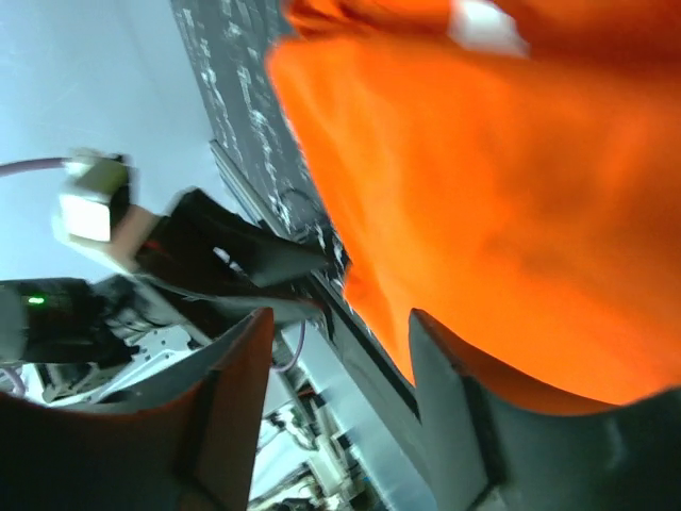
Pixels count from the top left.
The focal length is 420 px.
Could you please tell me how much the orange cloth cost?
Sorry, the photo can't show that.
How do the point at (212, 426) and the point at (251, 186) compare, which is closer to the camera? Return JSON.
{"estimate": "point at (212, 426)"}
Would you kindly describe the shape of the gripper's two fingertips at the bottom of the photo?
They look like thick, blunt wedges that narrow towards their tips.
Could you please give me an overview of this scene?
A bright orange piece of fabric lies on a dark, scuffed surface, with the two dark fingers of a gripper in the foreground. To the left there is another robot-like mechanism in black and pale colours, with purplish cables and a small green light. A pale floor and some cluttered equipment can be seen beyond the metal edge of the surface.
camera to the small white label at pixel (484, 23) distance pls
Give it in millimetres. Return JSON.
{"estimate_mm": 135}
